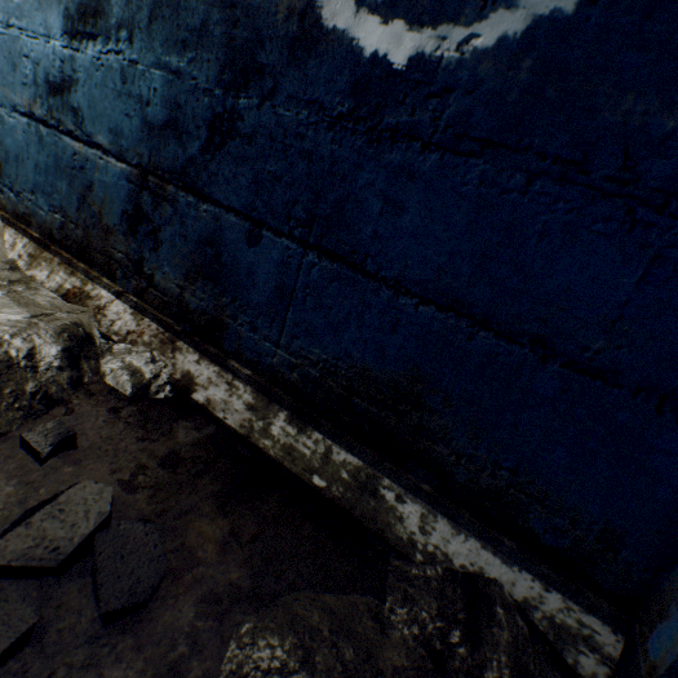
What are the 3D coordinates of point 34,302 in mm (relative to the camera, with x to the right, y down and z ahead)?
(-1115, -137, 1524)

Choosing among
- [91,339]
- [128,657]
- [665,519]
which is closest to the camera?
[128,657]

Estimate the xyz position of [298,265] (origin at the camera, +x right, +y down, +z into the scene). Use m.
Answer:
(-0.11, -0.21, 1.13)

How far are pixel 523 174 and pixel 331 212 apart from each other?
46cm

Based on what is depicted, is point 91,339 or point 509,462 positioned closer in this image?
point 509,462

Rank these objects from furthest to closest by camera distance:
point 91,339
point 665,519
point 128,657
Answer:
point 91,339, point 665,519, point 128,657

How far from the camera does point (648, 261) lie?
0.74 meters

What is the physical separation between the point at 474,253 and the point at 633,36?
0.45 meters

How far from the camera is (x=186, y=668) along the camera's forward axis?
738 mm

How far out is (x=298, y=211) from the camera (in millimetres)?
1097

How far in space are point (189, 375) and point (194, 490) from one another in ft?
1.37

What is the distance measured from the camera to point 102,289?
1.59 m

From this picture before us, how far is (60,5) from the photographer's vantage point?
1.43 m

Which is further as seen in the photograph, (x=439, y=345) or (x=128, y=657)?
(x=439, y=345)

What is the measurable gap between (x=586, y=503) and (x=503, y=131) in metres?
0.79

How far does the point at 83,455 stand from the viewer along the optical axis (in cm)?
106

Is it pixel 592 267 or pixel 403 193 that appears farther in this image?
pixel 403 193

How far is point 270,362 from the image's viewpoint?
1259mm

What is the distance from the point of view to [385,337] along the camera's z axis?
3.43 ft

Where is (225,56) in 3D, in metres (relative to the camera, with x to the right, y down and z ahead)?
(-0.32, -0.79, 1.11)

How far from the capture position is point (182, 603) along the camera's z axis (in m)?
0.82

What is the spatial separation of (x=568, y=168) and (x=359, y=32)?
0.57 meters

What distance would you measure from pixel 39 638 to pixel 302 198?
1.02m
